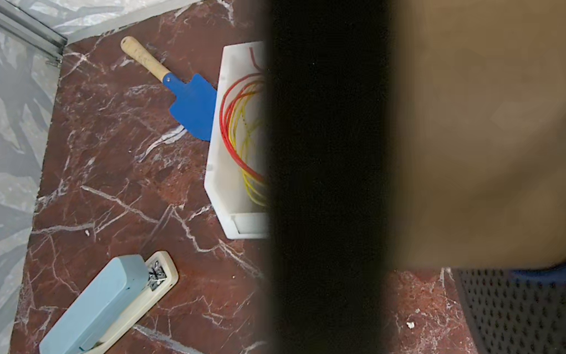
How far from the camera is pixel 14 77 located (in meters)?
0.62

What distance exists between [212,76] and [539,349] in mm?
461

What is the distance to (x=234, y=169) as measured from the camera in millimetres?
388

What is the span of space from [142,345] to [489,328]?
0.10m

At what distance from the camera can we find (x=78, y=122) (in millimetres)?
570

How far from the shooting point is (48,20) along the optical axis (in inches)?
24.63

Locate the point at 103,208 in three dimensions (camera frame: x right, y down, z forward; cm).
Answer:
(-22.5, 3.4, 51.3)

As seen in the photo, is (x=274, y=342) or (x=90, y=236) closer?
(x=274, y=342)

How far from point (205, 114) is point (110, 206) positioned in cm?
16.4

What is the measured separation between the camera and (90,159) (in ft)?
1.78

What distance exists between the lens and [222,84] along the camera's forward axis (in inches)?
15.05

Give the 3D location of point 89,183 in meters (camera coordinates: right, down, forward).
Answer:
(-0.253, 0.004, 0.533)

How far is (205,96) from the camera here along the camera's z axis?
18.91 inches

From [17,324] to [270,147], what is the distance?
58.1cm

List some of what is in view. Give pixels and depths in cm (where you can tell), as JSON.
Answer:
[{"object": "pale blue stapler", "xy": [106, 314], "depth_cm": 40.5}, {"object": "white tray", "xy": [217, 122], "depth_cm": 37.3}, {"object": "spool", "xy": [485, 89]}, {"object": "blue trowel", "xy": [192, 100], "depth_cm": 48.7}]

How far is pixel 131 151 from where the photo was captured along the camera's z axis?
51.8 cm

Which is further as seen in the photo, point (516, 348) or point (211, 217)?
point (211, 217)

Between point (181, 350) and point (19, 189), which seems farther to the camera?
point (19, 189)
